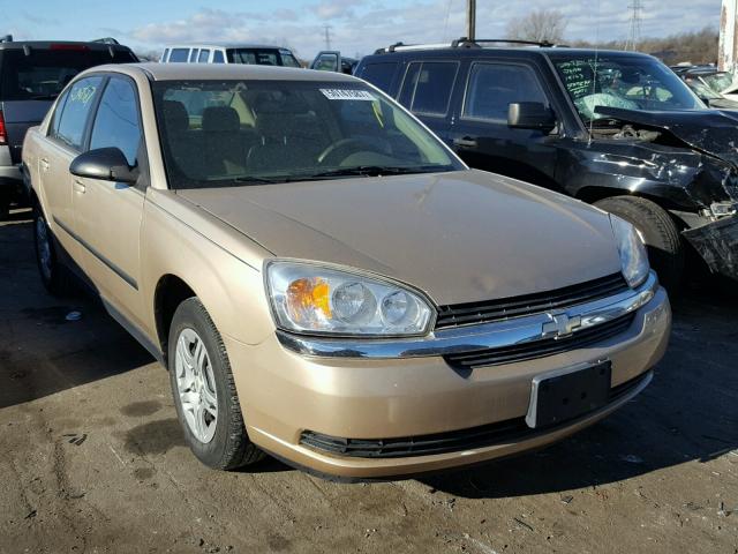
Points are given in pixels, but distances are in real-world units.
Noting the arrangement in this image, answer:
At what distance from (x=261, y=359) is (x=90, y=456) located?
1216mm

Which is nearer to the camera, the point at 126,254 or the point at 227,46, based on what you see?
the point at 126,254

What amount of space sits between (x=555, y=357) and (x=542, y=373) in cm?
10

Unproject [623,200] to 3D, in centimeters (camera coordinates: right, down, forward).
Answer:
(175, -53, 501)

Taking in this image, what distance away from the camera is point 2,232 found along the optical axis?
293 inches

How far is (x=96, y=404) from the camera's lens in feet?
11.9

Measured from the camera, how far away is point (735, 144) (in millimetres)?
4691

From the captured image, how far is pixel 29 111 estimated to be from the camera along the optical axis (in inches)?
288

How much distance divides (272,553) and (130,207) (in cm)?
171

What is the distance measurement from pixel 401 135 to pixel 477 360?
201 cm

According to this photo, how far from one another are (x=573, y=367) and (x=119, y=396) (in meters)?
2.34

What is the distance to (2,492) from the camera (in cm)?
287

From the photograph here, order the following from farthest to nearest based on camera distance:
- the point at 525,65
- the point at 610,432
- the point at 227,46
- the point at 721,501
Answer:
1. the point at 227,46
2. the point at 525,65
3. the point at 610,432
4. the point at 721,501

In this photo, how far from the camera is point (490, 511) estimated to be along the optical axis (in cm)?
277

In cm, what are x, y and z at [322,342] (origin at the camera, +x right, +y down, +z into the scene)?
(-15, 21, 233)

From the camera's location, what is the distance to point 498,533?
2645 millimetres

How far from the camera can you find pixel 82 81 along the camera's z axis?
4723 millimetres

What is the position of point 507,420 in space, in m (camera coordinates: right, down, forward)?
(0.47, 0.48, 2.46)

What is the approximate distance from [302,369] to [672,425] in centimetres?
206

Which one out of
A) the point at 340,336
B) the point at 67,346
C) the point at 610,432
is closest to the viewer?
the point at 340,336

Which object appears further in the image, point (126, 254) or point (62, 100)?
point (62, 100)

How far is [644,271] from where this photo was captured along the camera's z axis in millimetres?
3027

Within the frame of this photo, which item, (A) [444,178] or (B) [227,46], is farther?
(B) [227,46]
